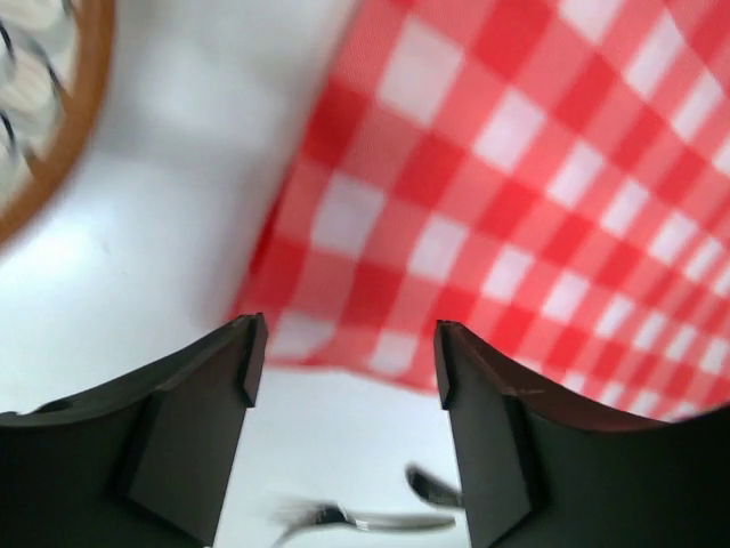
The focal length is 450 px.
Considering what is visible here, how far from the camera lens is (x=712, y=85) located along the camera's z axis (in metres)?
0.24

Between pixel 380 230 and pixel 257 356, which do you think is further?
pixel 380 230

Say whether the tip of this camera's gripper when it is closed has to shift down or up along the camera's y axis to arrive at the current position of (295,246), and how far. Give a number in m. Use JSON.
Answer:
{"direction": "up", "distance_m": 0.030}

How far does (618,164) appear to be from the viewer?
24.8 cm

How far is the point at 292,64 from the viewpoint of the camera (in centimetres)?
16.4

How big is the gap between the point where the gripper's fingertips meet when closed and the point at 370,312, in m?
0.07

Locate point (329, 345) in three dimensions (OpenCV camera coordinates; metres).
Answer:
(-0.018, 0.033, 0.220)

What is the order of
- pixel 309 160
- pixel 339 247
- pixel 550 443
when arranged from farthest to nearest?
pixel 339 247 > pixel 309 160 > pixel 550 443

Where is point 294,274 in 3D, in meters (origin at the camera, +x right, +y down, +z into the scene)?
(-0.030, -0.002, 0.191)

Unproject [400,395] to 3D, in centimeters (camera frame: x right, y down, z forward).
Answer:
(2.3, 7.6, 28.9)

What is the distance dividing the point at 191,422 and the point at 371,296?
0.426ft

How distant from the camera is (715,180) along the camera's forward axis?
0.935 feet

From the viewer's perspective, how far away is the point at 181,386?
92mm

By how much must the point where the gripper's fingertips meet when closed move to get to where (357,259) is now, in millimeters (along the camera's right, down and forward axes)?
(3, -25, 57)

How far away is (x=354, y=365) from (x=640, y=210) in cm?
20.1

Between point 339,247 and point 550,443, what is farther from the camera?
point 339,247

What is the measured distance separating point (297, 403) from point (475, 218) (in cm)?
14.3

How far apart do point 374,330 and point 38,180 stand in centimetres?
15.1

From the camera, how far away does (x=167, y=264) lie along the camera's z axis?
7.41 inches

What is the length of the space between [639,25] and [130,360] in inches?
11.07

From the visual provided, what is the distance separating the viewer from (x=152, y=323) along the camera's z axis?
200 millimetres

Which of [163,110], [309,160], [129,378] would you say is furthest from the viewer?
[309,160]

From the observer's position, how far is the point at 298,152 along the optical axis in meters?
0.18

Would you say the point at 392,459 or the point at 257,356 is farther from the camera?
the point at 392,459

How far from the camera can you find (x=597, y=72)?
20.9cm

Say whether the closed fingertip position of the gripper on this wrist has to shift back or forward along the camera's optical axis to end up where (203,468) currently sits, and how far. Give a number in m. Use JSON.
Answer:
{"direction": "back", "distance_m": 0.045}

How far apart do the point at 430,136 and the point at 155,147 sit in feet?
0.36
